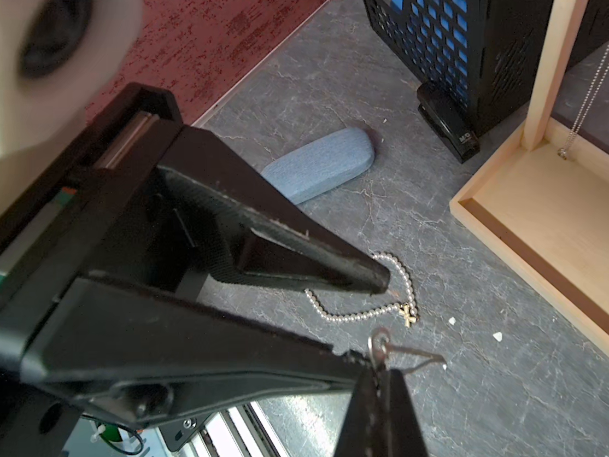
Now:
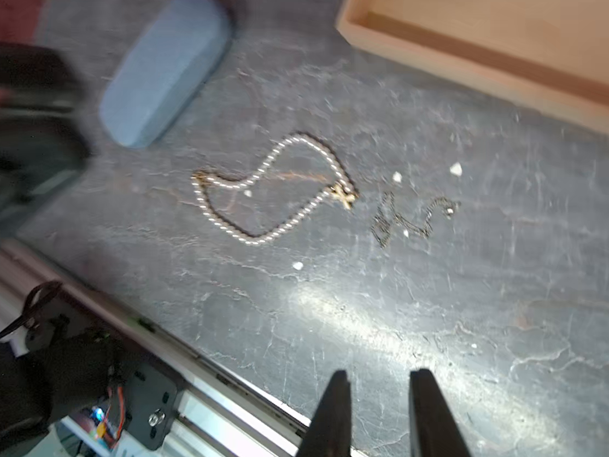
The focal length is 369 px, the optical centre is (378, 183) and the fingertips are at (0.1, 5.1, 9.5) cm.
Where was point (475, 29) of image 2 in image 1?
[541, 244]
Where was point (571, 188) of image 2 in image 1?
[579, 392]
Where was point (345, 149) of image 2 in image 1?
[420, 281]
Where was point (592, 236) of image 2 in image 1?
[586, 438]
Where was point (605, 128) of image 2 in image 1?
out of view
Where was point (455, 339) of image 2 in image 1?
out of view
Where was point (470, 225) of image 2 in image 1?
[495, 384]
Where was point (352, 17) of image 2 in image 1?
[459, 199]
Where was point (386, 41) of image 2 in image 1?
[476, 224]
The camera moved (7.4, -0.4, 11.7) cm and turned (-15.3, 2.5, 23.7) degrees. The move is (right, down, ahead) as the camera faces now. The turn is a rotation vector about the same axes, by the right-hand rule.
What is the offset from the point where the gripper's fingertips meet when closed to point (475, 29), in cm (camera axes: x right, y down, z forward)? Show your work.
Same point in image 1: (541, 244)
Lens distortion: small, but non-square pixels can throw off triangulation
Depth by eye ≈ 29.2 cm
Right of the camera ≈ 7.7 cm
Down from the camera ≈ -11.4 cm
Offset = (right, down, depth) − fingertips = (7.7, -11.4, 29.2) − (0.1, 5.1, 9.5) = (7.6, -16.5, 19.7) cm
Between the fingers? no
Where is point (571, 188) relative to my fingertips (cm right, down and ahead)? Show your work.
Same point in image 1: (579, 392)
Lens distortion: small, but non-square pixels can throw off triangulation
Depth by eye ≈ 27.2 cm
Right of the camera = (x − centre x) × depth ÷ focal length = (571 − 378) × 27.2 ÷ 369 = 14.2 cm
Down from the camera = (y − centre y) × depth ÷ focal length = (188 − 183) × 27.2 ÷ 369 = 0.4 cm
Offset = (right, down, depth) − fingertips = (14.2, 0.4, 27.2) − (0.1, 5.1, 9.5) = (14.1, -4.7, 17.7) cm
Between the fingers? no
